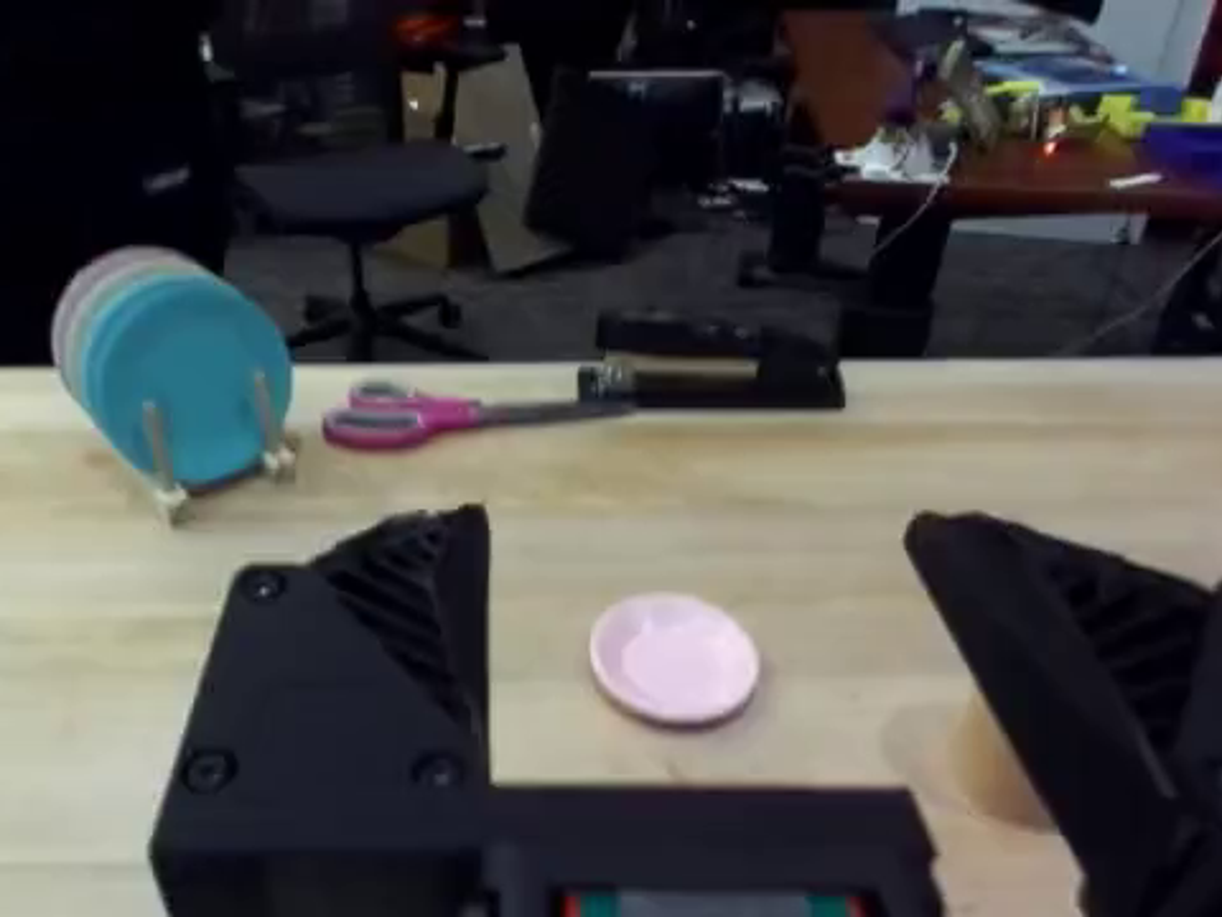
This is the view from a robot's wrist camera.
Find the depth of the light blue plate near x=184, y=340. Estimated at 0.524 m.
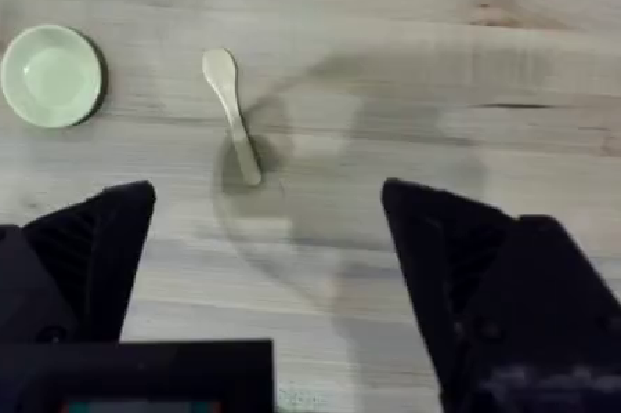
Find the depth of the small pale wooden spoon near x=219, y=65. Estimated at 0.391 m.
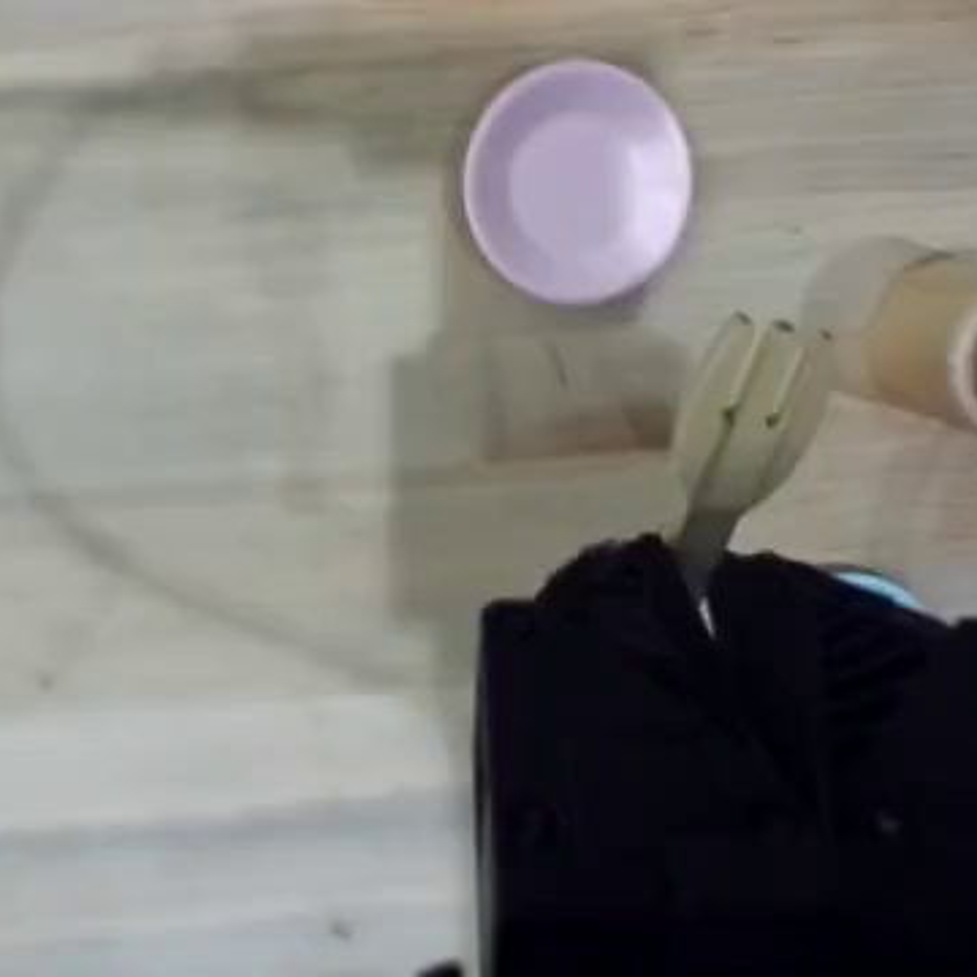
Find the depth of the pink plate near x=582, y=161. Estimated at 0.344 m.
